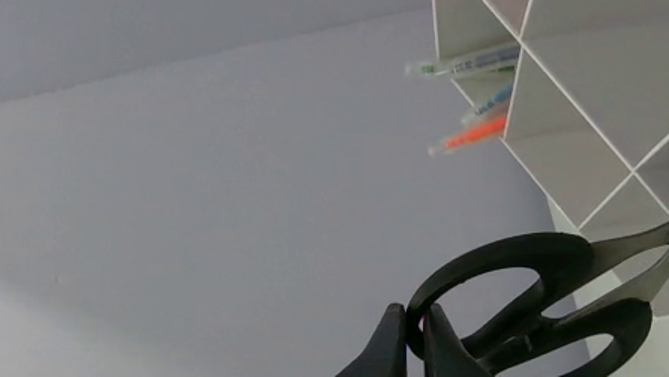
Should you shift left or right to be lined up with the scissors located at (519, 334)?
The scissors located at (519, 334)? right.
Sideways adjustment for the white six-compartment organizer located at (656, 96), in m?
That's 0.07 m to the right.
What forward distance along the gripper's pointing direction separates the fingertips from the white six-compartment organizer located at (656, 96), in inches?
Looks like 3 in.
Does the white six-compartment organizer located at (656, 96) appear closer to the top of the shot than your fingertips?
Yes.
